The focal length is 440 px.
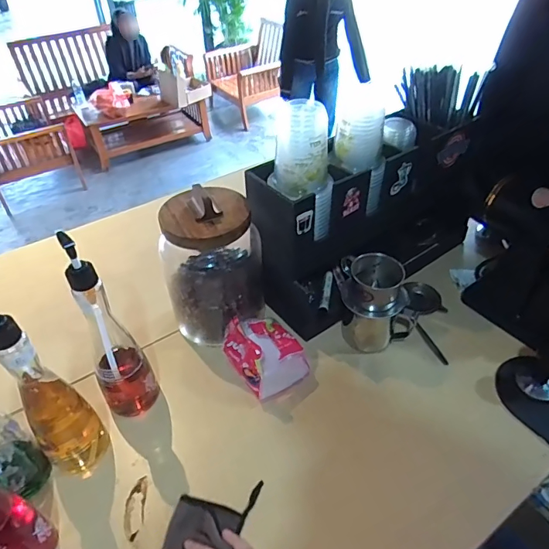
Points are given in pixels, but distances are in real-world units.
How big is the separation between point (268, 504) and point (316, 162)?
430mm

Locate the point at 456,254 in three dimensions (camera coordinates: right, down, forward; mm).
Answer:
(342, -37, 836)

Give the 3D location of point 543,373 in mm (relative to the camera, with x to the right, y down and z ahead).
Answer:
(364, 133, 602)

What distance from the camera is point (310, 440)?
59.3cm

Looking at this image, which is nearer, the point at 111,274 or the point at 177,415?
the point at 177,415

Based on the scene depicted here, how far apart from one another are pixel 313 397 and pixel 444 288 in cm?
31.8

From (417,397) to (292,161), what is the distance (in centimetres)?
37.2

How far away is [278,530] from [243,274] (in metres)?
0.332

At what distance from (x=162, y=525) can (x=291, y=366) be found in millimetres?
254

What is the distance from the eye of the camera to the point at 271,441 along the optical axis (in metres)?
0.591

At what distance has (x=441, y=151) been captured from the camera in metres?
0.728

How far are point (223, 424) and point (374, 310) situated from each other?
268mm

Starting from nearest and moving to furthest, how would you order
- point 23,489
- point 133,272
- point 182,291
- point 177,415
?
point 23,489 → point 177,415 → point 182,291 → point 133,272

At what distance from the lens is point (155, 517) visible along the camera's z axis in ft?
1.703

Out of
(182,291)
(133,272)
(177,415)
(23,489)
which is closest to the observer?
(23,489)

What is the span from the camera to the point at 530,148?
0.694 metres

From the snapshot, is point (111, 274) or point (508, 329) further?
point (111, 274)

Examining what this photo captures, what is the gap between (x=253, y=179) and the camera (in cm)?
62.4

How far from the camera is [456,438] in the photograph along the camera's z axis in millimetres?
594

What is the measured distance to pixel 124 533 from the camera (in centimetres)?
50.9

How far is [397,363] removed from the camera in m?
0.670

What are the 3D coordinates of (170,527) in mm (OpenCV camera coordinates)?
(-117, 284, 500)
